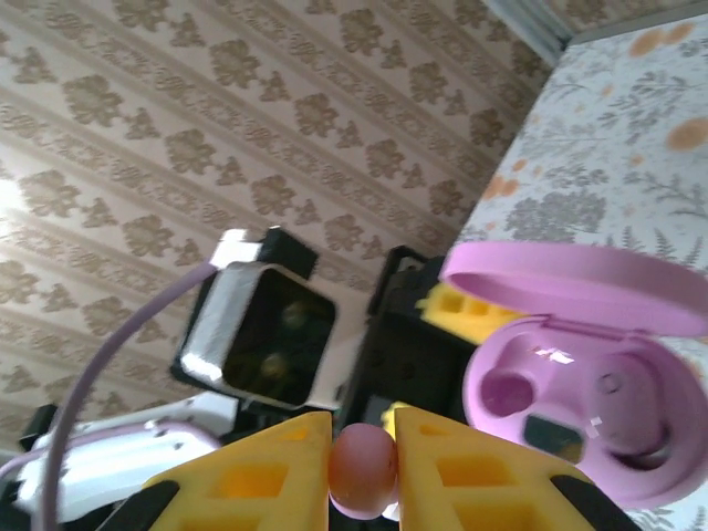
> What's the depth to the spot at pixel (481, 128) (m)? A rough figure will do.
0.76 m
> Between the pink earbud at (363, 470) and the spot at pixel (124, 401), which is nearer the lens?
the pink earbud at (363, 470)
> Camera-wise, the spot at pixel (77, 319) or the spot at pixel (628, 476), which is closer?
the spot at pixel (628, 476)
